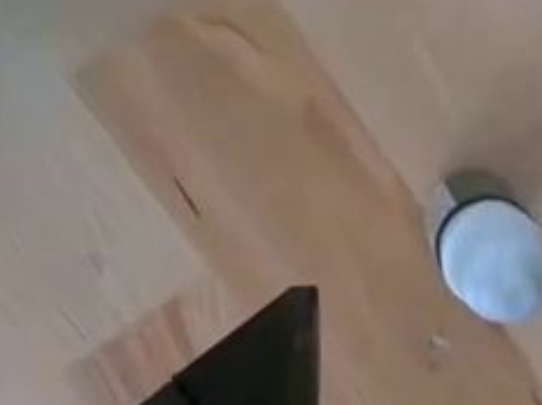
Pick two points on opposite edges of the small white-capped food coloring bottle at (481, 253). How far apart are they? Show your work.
True size: about 1.8 cm
Edges: (447, 282), (529, 214)
Size in the image = sqrt((529 - 447)^2 + (282 - 214)^2) = 107 px
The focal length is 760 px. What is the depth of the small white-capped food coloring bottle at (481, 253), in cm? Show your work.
Depth = focal length * true size / size in the image = 760 * 1.8 / 107 = 12.8 cm
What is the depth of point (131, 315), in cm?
15.9
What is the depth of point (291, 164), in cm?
15.3
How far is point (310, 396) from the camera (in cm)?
9.5
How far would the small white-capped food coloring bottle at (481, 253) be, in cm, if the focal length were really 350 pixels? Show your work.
Depth = focal length * true size / size in the image = 350 * 1.8 / 107 = 5.9 cm
